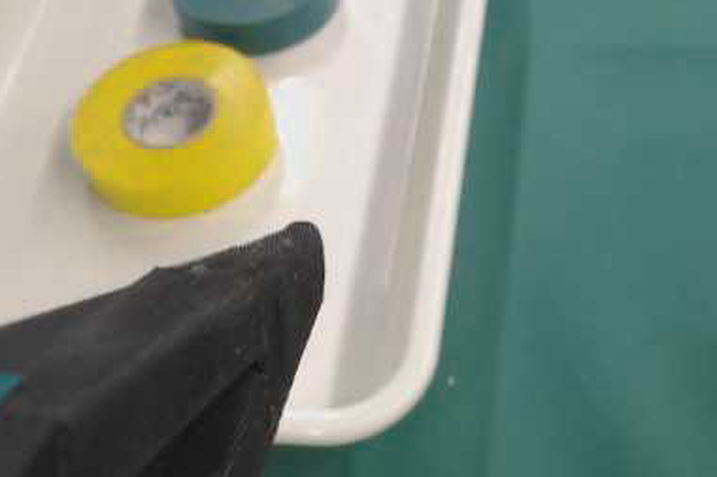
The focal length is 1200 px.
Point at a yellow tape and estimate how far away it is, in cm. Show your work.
Location: (172, 132)
Edges: (76, 155), (270, 107)
Span in pixels = sqrt((270 - 76)**2 + (155 - 107)**2) = 200 px
Real span ~ 7.5 cm
Depth = focal length * real span / span in pixels = 1200 * 7.5 / 200 = 45.0 cm
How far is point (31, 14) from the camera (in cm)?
53.1
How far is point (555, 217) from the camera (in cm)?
45.6
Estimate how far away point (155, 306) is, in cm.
12.1
